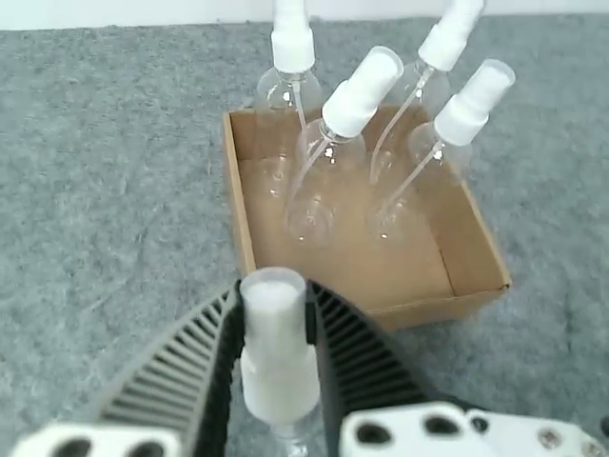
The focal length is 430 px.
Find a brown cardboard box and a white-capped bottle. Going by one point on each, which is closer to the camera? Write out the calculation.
Brown cardboard box: at (449, 270), depth ≈ 30.8 cm
White-capped bottle: at (288, 100), depth ≈ 25.9 cm
Depths: 25.9 < 30.8
Closer to the camera: white-capped bottle
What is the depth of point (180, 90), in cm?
37.1
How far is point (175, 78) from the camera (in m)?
0.378
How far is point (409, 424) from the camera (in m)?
0.074
